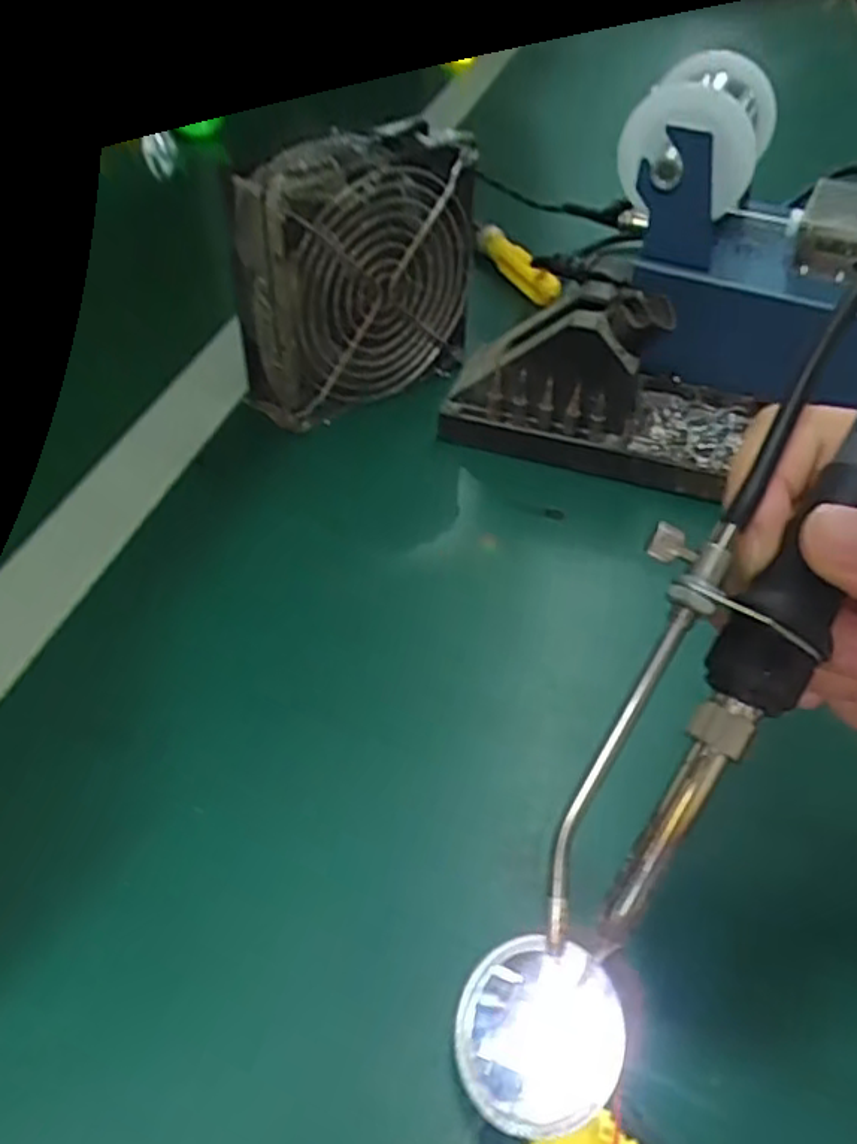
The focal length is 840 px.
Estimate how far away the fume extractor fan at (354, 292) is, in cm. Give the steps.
Endpoints: (326, 134), (326, 420)
Physical size ~ 14.6 cm
Size in the image = 420 - 134 = 286 px
Depth = focal length * physical size / size in the image = 840 * 14.6 / 286 = 42.9 cm
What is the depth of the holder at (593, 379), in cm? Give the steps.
Endpoints: (468, 360), (748, 423)
Physical size ~ 14.2 cm
Size in the image = sqrt((748 - 468)**2 + (423 - 360)**2) = 287 px
Depth = focal length * physical size / size in the image = 840 * 14.2 / 287 = 41.6 cm
